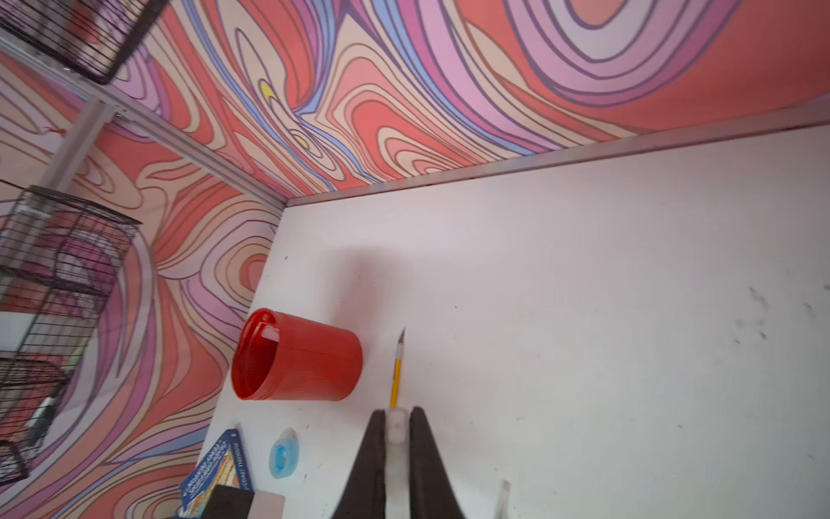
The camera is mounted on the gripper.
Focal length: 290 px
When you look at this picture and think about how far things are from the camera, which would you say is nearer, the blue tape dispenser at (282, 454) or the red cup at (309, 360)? the red cup
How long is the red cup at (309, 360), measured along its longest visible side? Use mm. 176 mm
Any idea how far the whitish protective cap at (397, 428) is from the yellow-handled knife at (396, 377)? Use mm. 345 mm
